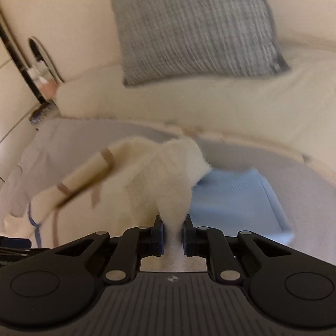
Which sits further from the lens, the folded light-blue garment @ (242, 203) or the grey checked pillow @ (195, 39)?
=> The grey checked pillow.
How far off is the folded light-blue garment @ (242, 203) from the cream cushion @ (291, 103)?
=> ~17.7 cm.
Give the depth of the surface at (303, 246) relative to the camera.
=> ~18.0 cm.
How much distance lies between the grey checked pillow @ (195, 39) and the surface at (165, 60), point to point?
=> ~8.7 cm.
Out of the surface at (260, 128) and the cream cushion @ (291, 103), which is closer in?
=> The cream cushion @ (291, 103).
